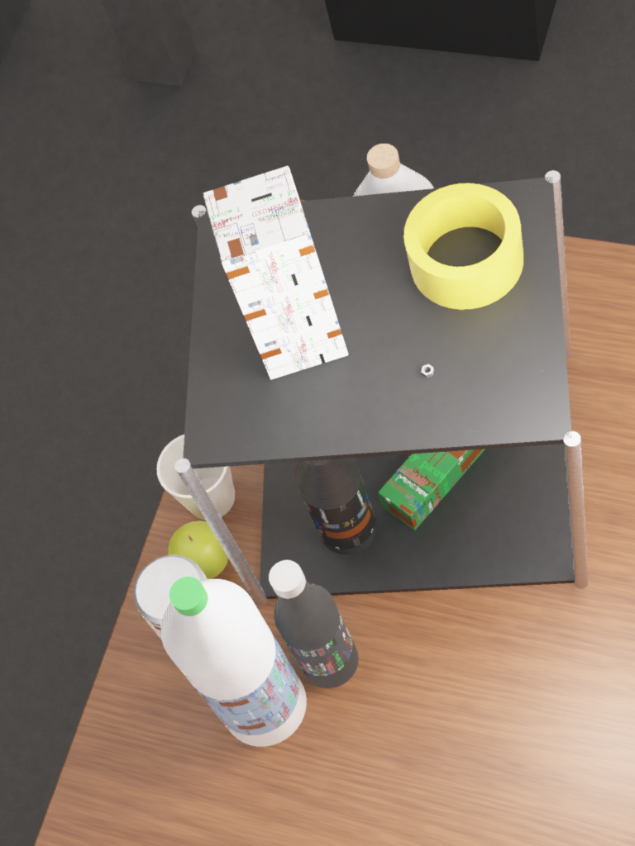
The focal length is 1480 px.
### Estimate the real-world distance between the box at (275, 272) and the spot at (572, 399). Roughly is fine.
0.5 m

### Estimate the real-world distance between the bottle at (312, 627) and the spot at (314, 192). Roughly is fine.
1.4 m

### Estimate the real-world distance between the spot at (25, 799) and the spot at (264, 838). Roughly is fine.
0.9 m

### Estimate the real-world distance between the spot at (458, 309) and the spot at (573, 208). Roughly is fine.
1.3 m

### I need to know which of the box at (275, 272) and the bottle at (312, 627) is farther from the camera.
the bottle

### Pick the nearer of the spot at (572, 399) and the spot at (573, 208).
the spot at (572, 399)

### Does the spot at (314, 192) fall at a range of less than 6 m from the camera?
yes

